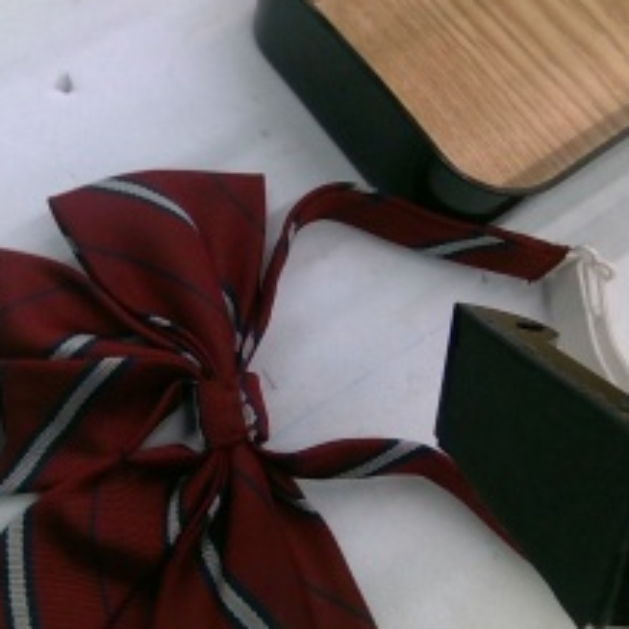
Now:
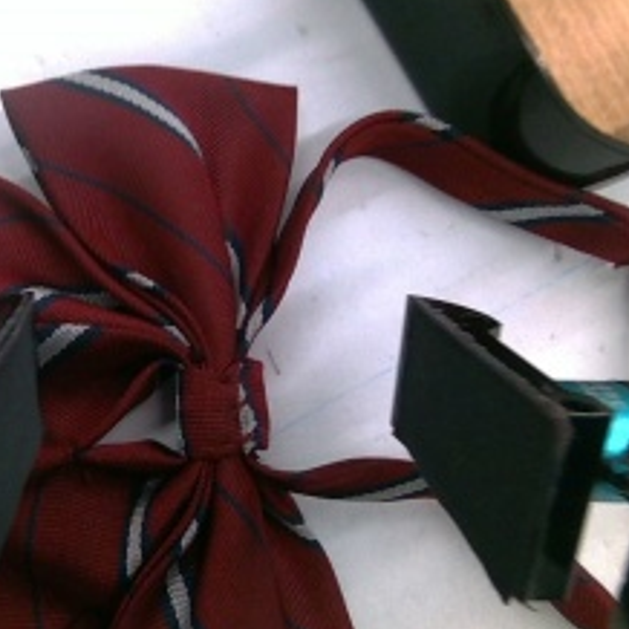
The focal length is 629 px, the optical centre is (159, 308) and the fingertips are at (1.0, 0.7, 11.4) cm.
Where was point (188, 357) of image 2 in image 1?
[201, 374]
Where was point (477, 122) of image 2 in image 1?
[402, 186]
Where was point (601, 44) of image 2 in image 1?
[487, 121]
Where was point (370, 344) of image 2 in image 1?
[344, 360]
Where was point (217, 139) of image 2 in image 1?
[207, 217]
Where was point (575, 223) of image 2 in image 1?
[487, 251]
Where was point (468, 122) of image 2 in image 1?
[394, 186]
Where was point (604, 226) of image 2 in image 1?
[508, 251]
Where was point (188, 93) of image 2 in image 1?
[183, 186]
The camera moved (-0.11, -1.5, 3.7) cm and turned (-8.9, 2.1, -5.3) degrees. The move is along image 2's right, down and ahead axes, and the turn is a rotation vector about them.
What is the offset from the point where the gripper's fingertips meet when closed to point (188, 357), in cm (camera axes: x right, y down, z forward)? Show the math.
In image 1: (201, 374)
Lens distortion: small
With the camera's turn undone = (201, 374) rotated by (8.9, -2.1, 5.3) degrees = (176, 279)
Shift in y = 279 - 357 = -78 px
Pixels from centre = 279 - 308 = -29 px
Depth = (focal length * move down - pixels from centre * move ahead) / shift = (629 * (-1.5) - (-29) * 3.7) / (-78) = (-943.5 - (-107.3)) / (-78) = -836.2 / (-78) = 10.7 cm
Right of the camera = (x - centre x) * depth / focal length = (188 - 159) * 10.7 / 629 = 0.5 cm
Down from the camera = (y - centre y) * depth / focal length = (357 - 308) * 10.7 / 629 = 0.8 cm
From the fingertips = (right, down, depth) - fingertips = (0.5, 0.8, 10.7) - (1.0, 0.7, 11.4) = (-0.5, 0.1, -0.7) cm
Between the fingers? yes
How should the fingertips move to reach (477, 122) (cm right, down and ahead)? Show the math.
In image 1: (402, 186)
Lens distortion: small
With the camera's turn undone = (402, 186) rotated by (8.9, -2.1, 5.3) degrees = (400, 106)
Shift in x = 400 - 477 = -77 px
Pixels from centre = 400 - 159 = 241 px
Depth = (focal length * move right - pixels from centre * move ahead) / shift = (629 * (-0.11) - 241 * 3.7) / (-77) = (-69.19 - 891.7) / (-77) = -960.89 / (-77) = 12.5 cm
Right of the camera = (x - centre x) * depth / focal length = (477 - 159) * 12.5 / 629 = 6.3 cm
Down from the camera = (y - centre y) * depth / focal length = (122 - 308) * 12.5 / 629 = -3.7 cm
From the fingertips = (right, down, depth) - fingertips = (6.3, -3.7, 12.5) - (1.0, 0.7, 11.4) = (5.3, -4.4, 1.1) cm
Between the fingers? no
